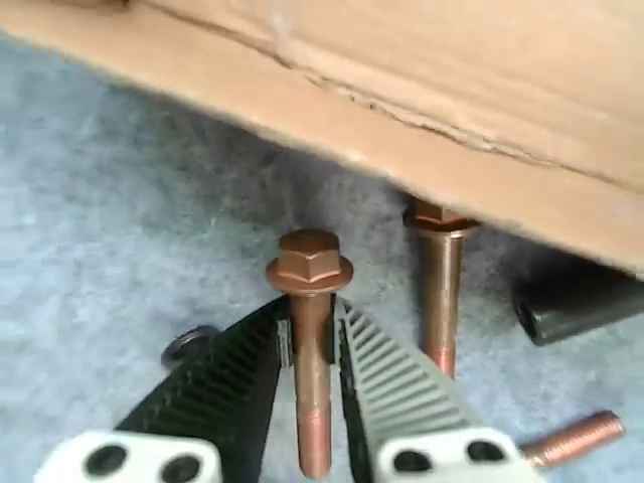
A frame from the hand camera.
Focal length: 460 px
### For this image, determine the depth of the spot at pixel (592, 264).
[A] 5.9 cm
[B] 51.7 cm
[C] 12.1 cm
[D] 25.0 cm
[C] 12.1 cm

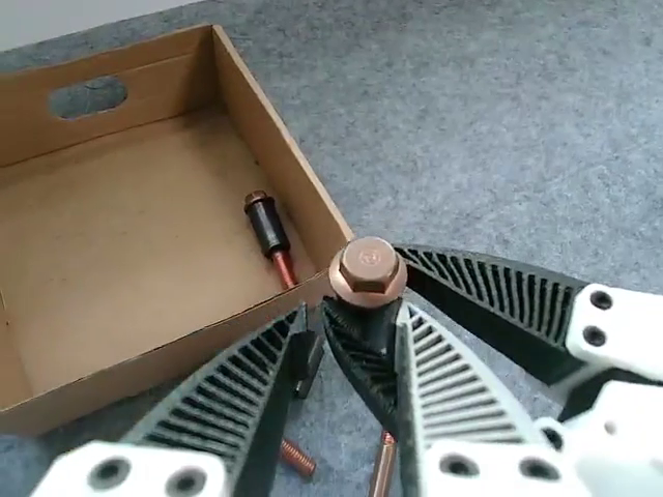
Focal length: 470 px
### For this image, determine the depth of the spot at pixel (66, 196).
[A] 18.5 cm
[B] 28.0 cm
[B] 28.0 cm

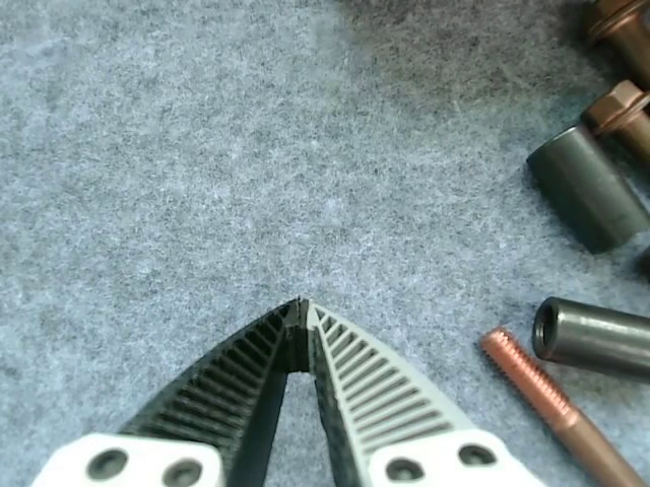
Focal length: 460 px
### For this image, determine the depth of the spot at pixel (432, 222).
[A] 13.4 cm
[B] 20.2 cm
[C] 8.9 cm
[A] 13.4 cm

